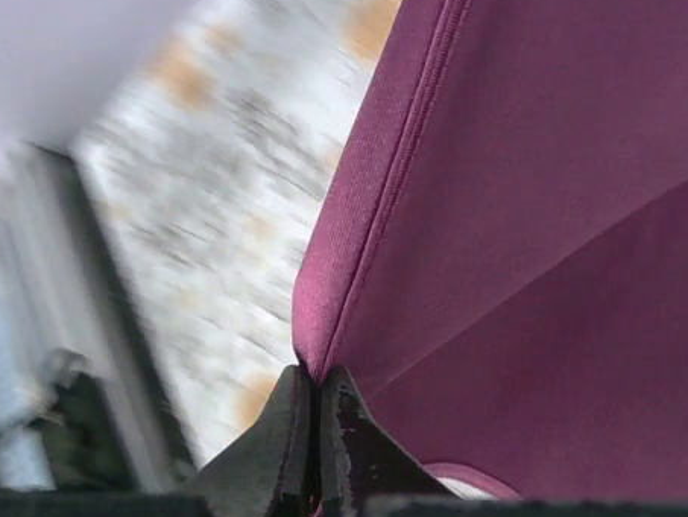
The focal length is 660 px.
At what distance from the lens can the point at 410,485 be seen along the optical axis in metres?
0.079

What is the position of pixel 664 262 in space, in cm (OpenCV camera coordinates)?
(8.7, 0.1, 18.2)

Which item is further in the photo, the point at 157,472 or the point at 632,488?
the point at 157,472

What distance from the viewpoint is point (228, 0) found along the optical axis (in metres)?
0.427

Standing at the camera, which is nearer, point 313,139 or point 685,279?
point 685,279

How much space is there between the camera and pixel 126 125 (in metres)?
0.456

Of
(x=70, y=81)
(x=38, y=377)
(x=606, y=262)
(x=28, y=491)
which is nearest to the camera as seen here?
(x=606, y=262)

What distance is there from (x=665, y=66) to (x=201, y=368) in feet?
0.951

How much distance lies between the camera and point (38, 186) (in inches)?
19.48

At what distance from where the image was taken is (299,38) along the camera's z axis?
388 millimetres

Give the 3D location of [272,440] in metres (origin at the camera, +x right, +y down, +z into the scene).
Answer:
(-0.011, 0.027, 0.096)

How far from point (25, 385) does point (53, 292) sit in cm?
6.9

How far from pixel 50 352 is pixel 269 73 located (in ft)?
0.798

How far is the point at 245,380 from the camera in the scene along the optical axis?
0.361 meters

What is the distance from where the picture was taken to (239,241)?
15.05 inches

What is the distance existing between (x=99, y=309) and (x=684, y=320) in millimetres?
359

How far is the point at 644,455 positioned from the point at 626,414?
0.015m

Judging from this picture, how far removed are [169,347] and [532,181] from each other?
28.6 centimetres

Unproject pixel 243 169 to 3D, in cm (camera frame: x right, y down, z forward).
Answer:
(-6.0, -5.2, 39.1)

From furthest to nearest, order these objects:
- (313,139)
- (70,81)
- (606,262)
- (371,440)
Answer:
1. (70,81)
2. (313,139)
3. (606,262)
4. (371,440)

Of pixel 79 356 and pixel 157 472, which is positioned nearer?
pixel 157 472

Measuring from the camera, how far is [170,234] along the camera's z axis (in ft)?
1.354

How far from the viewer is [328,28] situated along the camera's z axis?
1.242 feet
